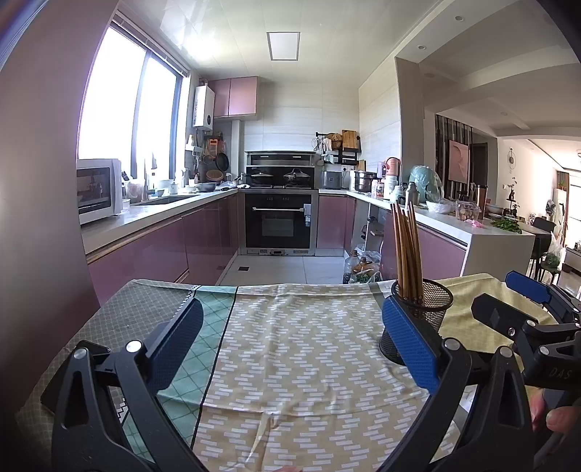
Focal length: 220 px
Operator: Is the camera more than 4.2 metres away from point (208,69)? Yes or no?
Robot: no
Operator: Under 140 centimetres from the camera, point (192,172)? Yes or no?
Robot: no
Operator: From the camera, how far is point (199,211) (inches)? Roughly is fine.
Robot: 55
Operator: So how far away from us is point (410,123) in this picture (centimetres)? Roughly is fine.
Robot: 164
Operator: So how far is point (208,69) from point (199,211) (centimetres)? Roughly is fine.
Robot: 196
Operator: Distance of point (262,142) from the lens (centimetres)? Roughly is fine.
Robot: 282
